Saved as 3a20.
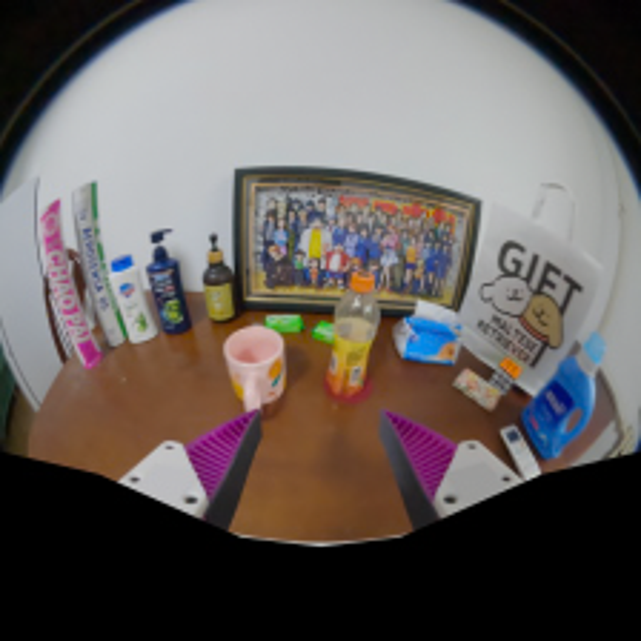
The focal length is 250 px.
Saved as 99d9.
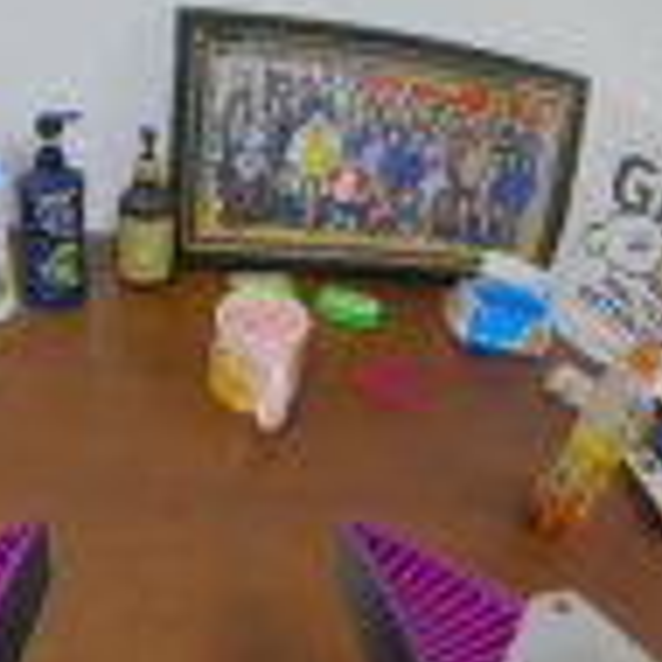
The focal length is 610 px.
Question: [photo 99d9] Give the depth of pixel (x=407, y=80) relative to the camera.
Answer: Close to 792mm.

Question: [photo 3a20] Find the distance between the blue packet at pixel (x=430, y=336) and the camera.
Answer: Depth: 481mm.

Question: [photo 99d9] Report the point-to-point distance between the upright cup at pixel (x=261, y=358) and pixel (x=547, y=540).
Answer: ~341mm

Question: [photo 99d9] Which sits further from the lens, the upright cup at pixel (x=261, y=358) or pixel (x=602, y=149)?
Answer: My answer is pixel (x=602, y=149).

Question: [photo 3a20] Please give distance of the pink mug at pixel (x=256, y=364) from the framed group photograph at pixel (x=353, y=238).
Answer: Estimated: 378mm.

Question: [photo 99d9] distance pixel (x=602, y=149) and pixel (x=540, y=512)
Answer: They're about 484mm apart.

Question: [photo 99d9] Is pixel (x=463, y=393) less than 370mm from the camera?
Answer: No

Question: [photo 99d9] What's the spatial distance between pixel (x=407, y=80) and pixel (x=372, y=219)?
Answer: The distance is about 205mm.

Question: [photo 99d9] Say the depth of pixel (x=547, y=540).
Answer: Looks like 555mm.

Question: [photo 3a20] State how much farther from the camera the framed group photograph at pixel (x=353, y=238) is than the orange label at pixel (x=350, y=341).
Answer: Just about 215mm.

